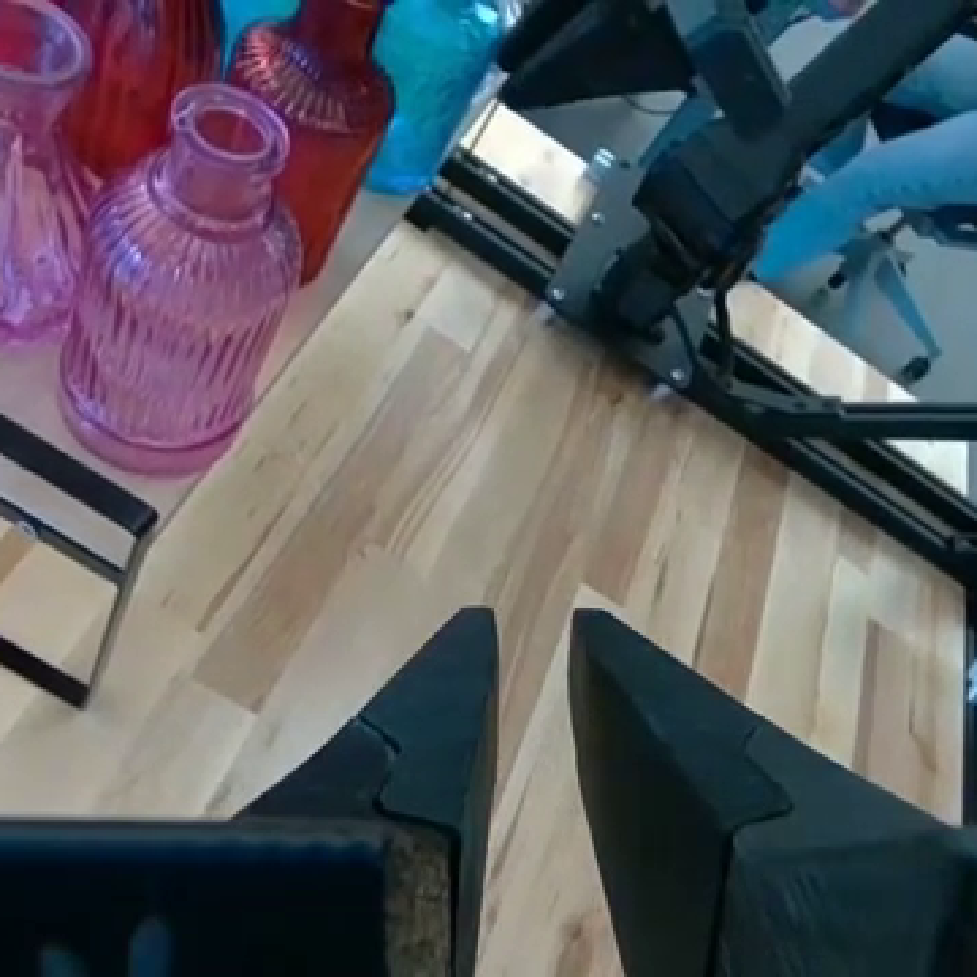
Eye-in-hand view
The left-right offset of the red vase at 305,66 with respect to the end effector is 64 mm to the left.
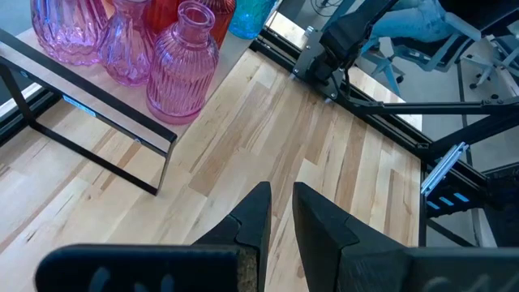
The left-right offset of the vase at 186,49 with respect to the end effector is 75 mm to the left.
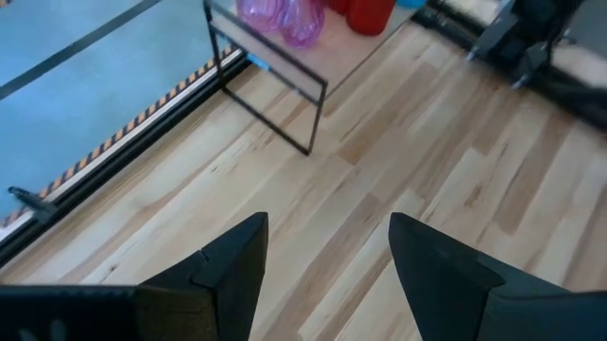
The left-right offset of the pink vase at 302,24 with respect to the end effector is 16 mm to the left.
